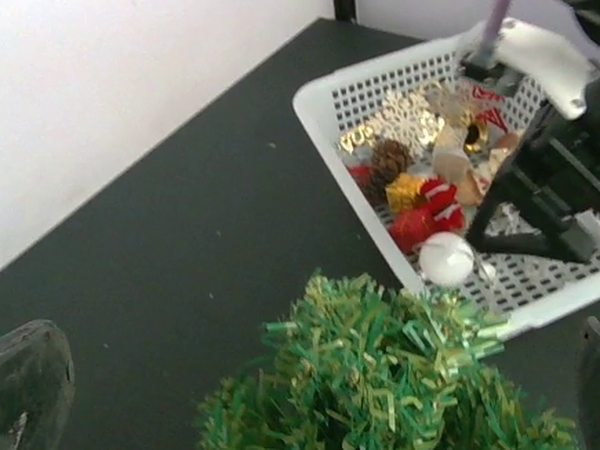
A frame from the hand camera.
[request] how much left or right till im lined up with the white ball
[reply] right 106 mm
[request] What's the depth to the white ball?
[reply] 481 mm
